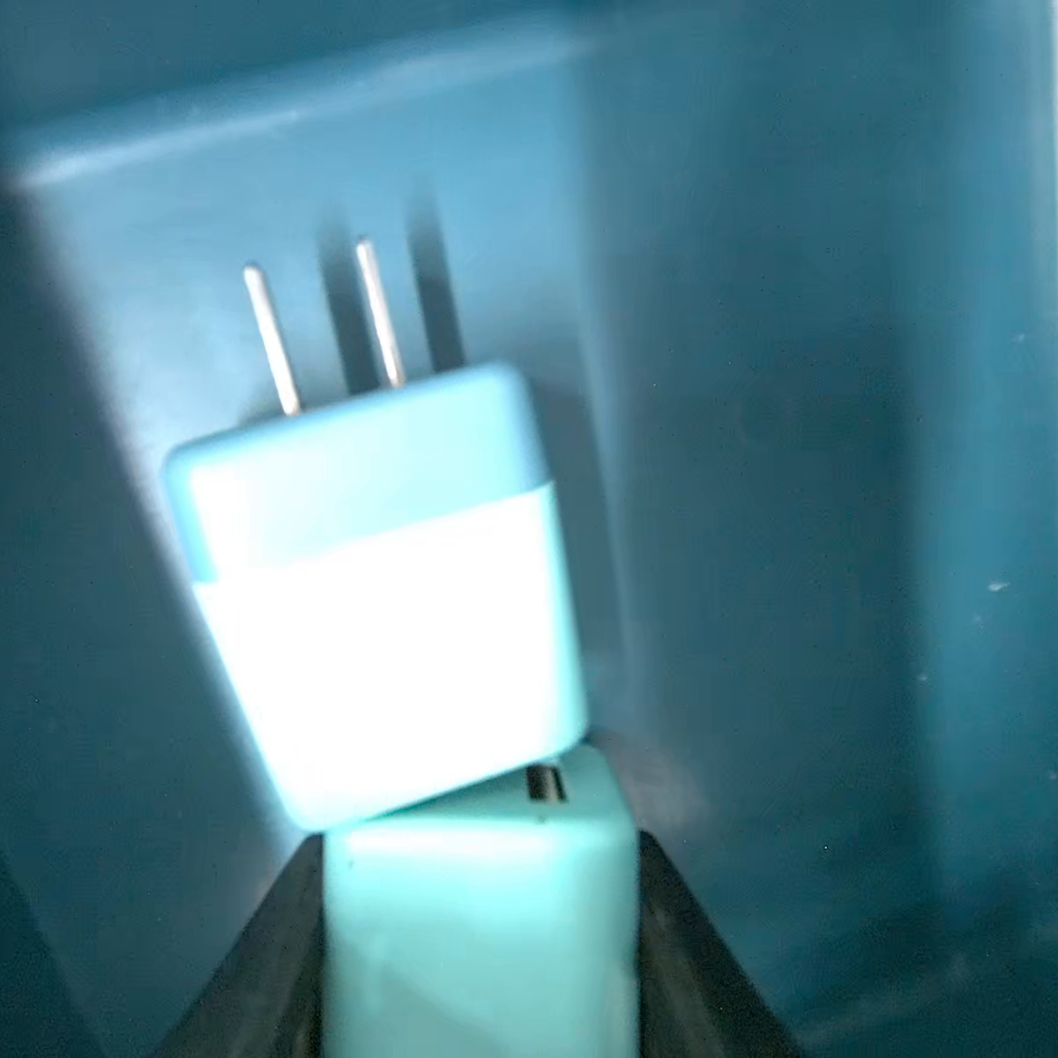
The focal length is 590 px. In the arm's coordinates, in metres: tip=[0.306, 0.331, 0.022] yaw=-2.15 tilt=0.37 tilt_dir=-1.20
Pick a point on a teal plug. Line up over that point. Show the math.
Teal plug: at (480, 924)
Going straight down, the gripper lands at: (478, 864)
Gap right in the picture: about -0.004 m
Gap up in the picture: about 0.010 m (measured parallel to the ground, though from here the point appears below the landing spot)
Picture right, in the arm's axes = (cos(yaw), sin(yaw)) = (cos(-2.15), sin(-2.15)) = (-0.547, -0.837)
Picture up, in the arm's axes = (-sin(yaw), cos(yaw)) = (0.837, -0.547)
Move = gap right * picture right + gap up * picture up = -0.004 * (-0.547, -0.837) + 0.010 * (0.837, -0.547) = (0.011, -0.002) m
Target = tip + move = (0.306, 0.331) + (0.011, -0.002) = (0.317, 0.329) m
Distance to move = sqrt(0.011^2 + (-0.002)^2) = 0.011 m
Lined up already (within 0.02 m)? 0.011 < 0.02, so yes
